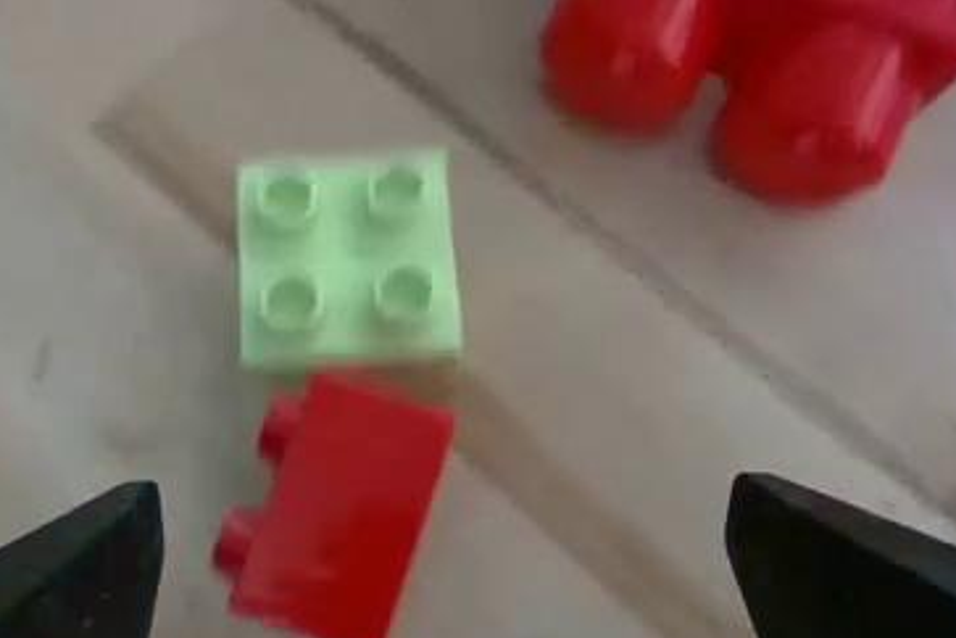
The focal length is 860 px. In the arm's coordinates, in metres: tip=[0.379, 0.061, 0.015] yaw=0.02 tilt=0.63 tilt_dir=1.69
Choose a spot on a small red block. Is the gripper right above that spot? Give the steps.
Small red block: pixel (346, 504)
Where the gripper would land: (467, 542)
Offset right in the image ≈ -0.015 m
Offset up in the image ≈ 0.002 m
Image right, in the arm's axes = (cos(yaw), sin(yaw)) = (cos(0.02), sin(0.02)) = (1.000, 0.020)
Image up, in the arm's axes = (-sin(yaw), cos(yaw)) = (-0.020, 1.000)
Move = offset right * image right + offset up * image up = -0.015 * (1.000, 0.020) + 0.002 * (-0.020, 1.000) = (-0.015, 0.002) m
Goal = tip + move = (0.379, 0.061) + (-0.015, 0.002) = (0.364, 0.063) m
Distance to move = sqrt((-0.015)^2 + 0.002^2) = 0.015 m
Lined up (within 0.02 m)? 0.015 < 0.02, so yes
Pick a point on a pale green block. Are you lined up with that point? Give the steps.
Pale green block: pixel (348, 264)
Where the gripper would land: (467, 542)
Offset right in the image ≈ -0.016 m
Offset up in the image ≈ 0.038 m
Image right, in the arm's axes = (cos(yaw), sin(yaw)) = (cos(0.02), sin(0.02)) = (1.000, 0.020)
Image up, in the arm's axes = (-sin(yaw), cos(yaw)) = (-0.020, 1.000)
Move = offset right * image right + offset up * image up = -0.016 * (1.000, 0.020) + 0.038 * (-0.020, 1.000) = (-0.017, 0.038) m
Goal = tip + move = (0.379, 0.061) + (-0.017, 0.038) = (0.362, 0.099) m
Distance to move = sqrt((-0.017)^2 + 0.038^2) = 0.042 m
Lined up (within 0.02 m)? 0.042 >= 0.02, so no
